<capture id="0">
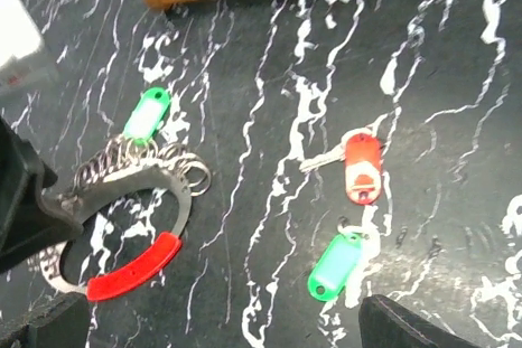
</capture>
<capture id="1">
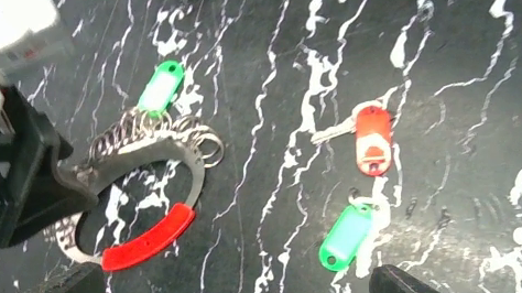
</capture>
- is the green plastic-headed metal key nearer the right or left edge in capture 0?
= left
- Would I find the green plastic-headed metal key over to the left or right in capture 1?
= left
